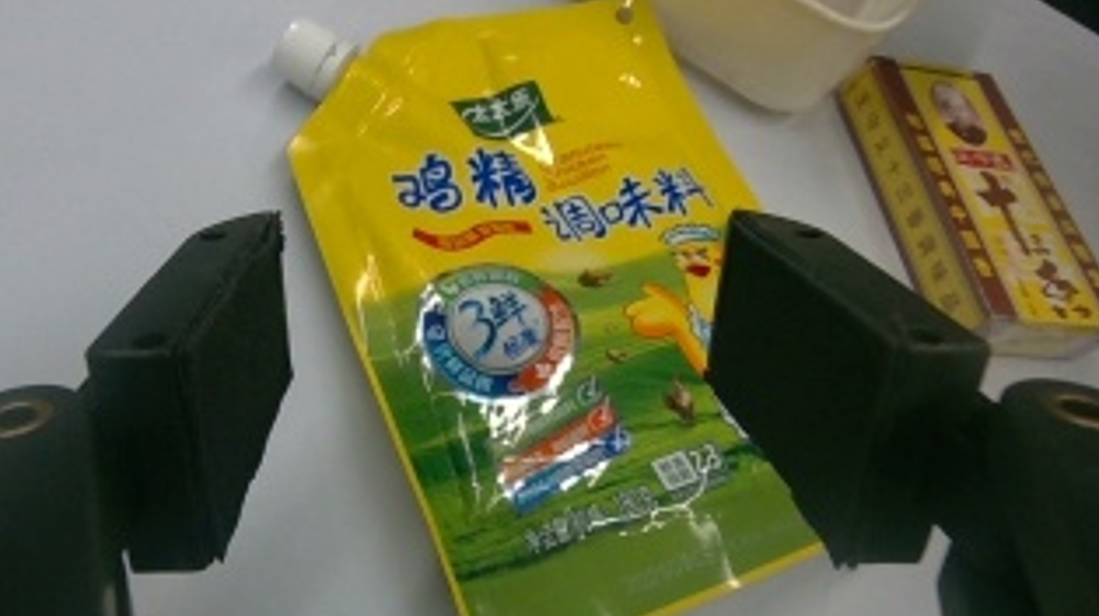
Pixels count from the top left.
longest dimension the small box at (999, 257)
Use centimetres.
12.5 centimetres
